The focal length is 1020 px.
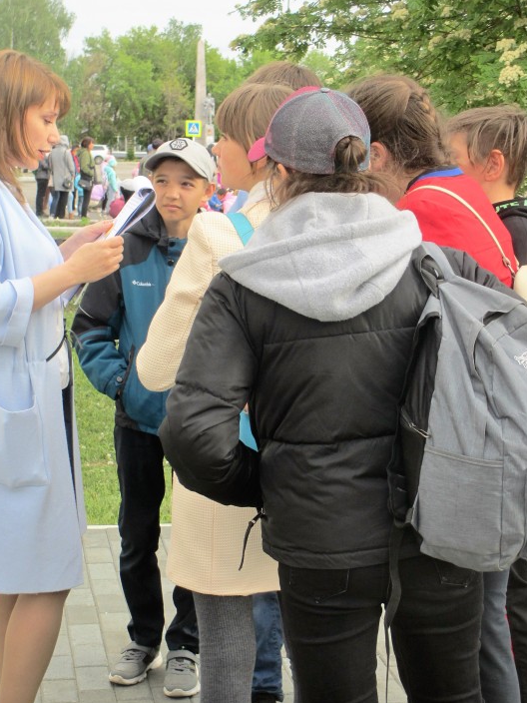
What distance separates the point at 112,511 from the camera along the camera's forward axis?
5.68m

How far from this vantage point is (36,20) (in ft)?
259

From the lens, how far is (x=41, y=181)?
83.5 ft

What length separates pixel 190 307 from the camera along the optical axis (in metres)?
2.56

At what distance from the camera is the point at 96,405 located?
8.25m

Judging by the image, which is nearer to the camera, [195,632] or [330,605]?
[330,605]

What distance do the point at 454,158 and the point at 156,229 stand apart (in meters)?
1.04

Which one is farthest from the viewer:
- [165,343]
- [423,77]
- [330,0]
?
[330,0]

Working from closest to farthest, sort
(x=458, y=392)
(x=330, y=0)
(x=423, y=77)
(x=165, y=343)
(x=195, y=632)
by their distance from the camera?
1. (x=458, y=392)
2. (x=165, y=343)
3. (x=195, y=632)
4. (x=423, y=77)
5. (x=330, y=0)

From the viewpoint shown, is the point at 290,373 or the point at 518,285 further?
the point at 518,285

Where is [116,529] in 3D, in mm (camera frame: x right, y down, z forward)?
(-763, 924, 5276)

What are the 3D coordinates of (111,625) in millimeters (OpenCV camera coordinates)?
(-625, 1125, 4175)

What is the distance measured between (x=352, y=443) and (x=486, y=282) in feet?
1.68

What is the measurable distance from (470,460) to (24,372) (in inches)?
53.9

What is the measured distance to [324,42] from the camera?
12873 millimetres

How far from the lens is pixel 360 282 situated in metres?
2.09

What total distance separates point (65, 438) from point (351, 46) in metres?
10.5

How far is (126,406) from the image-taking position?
347 centimetres

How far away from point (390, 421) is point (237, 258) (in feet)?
1.58

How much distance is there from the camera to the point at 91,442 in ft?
23.5

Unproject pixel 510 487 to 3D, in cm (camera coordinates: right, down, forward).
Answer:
(50, 28, 206)

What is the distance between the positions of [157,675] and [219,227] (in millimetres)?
1954

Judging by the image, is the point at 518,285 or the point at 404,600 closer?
the point at 404,600
